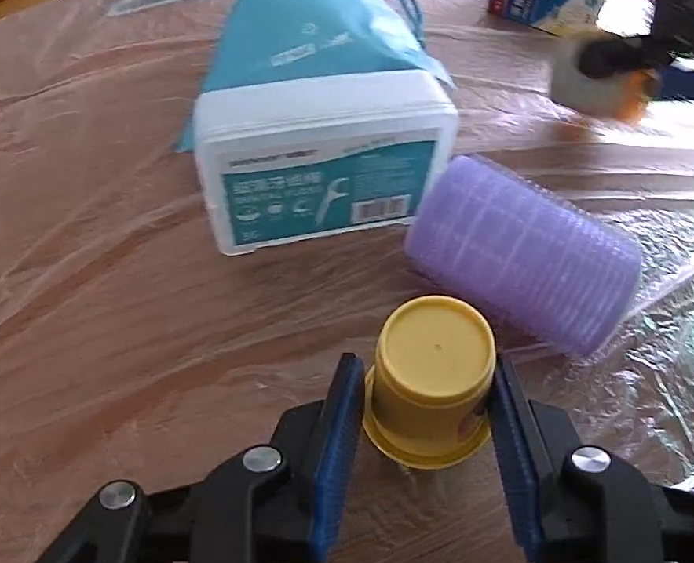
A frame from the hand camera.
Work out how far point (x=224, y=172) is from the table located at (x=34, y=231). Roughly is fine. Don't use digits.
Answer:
ten centimetres
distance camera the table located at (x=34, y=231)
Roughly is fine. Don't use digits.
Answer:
sixteen centimetres
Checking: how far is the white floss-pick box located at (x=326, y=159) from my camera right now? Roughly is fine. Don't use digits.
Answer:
fourteen centimetres
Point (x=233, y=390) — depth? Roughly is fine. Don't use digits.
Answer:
fourteen centimetres
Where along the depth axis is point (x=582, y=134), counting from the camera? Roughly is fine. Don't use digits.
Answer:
twenty-one centimetres
